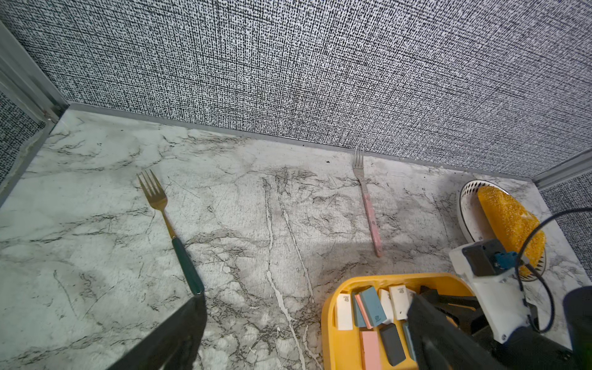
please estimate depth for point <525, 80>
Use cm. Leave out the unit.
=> 36.9
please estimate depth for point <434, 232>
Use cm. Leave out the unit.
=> 41.6
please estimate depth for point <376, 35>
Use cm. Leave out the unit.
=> 30.8
